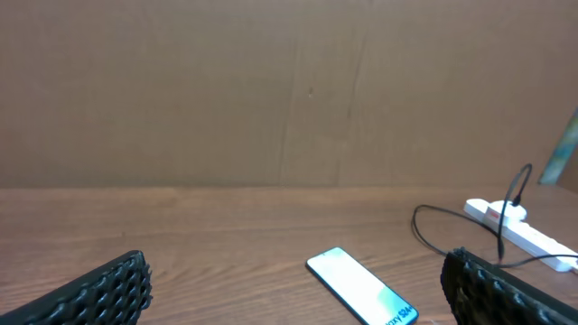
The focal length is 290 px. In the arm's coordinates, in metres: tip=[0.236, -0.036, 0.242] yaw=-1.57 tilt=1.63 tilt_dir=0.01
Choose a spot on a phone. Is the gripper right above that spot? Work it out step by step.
Phone: pixel (376, 305)
Spot straight below the gripper: below the picture
Offset right in the picture ~ 0.149 m
Offset up in the picture ~ 0.214 m
Picture right, in the arm's axes = (cos(yaw), sin(yaw)) = (cos(-1.57), sin(-1.57)) = (0.001, -1.000)
Picture up, in the arm's axes = (-sin(yaw), cos(yaw)) = (1.000, 0.001)
Move = offset right * picture right + offset up * picture up = 0.149 * (0.001, -1.000) + 0.214 * (1.000, 0.001) = (0.214, -0.149) m
Goal = tip + move = (0.236, -0.036) + (0.214, -0.149) = (0.450, -0.185) m
Distance to move = sqrt(0.214**2 + (-0.149)**2) = 0.261 m
Lined up (within 0.02 m)? 0.261 >= 0.02, so no
